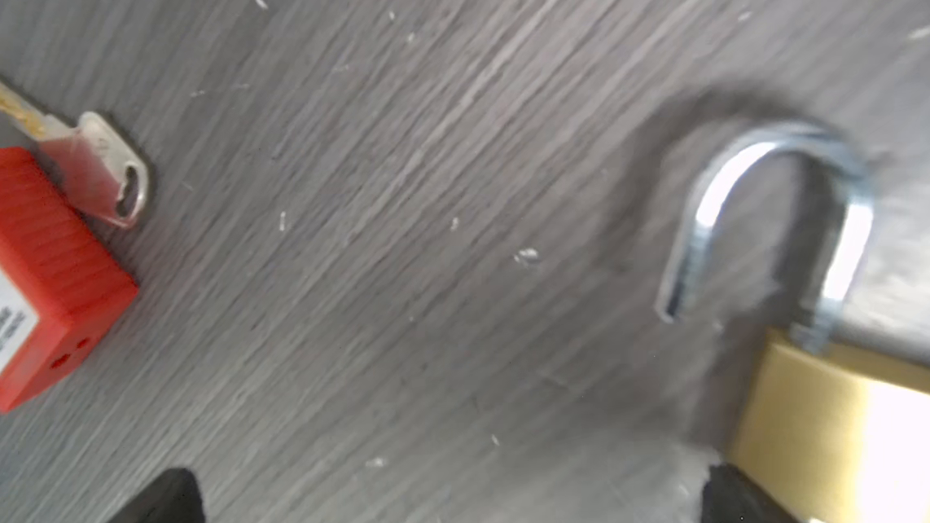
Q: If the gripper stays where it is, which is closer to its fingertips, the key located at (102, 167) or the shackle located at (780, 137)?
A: The shackle.
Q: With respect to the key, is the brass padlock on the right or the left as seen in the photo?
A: Right.
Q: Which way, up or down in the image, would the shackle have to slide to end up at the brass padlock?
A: Down.
